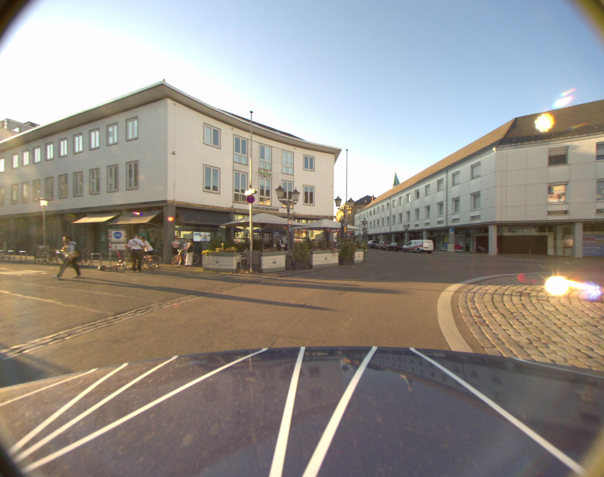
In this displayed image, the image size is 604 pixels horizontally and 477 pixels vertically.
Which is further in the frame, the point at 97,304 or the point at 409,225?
the point at 409,225

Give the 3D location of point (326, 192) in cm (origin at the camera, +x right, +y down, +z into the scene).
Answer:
(244, -514, 2235)

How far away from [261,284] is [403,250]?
28240mm

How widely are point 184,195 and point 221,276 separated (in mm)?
7743

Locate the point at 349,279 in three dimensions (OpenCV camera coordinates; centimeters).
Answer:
(197, 164, 898)

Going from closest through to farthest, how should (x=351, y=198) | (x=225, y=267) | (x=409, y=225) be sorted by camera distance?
(x=225, y=267), (x=351, y=198), (x=409, y=225)

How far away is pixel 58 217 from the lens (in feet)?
61.1

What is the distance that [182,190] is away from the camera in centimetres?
1448

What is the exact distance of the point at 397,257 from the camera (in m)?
20.8

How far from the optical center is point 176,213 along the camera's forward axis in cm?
1489

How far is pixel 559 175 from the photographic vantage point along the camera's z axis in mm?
20867

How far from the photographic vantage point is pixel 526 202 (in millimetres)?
21804

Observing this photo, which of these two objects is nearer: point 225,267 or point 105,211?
point 225,267

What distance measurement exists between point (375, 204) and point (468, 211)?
114ft

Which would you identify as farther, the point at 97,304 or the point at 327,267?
the point at 327,267

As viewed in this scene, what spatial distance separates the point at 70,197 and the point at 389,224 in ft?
170

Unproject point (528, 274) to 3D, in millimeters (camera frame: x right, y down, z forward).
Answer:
(10393, 1539, 9778)

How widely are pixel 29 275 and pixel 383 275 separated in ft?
56.1

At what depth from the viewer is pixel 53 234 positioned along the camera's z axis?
19805 millimetres

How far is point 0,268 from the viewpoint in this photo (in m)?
13.1

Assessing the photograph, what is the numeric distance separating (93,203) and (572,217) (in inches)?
1681

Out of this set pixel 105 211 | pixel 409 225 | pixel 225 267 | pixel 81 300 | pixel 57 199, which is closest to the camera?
pixel 81 300

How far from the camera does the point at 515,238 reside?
967 inches
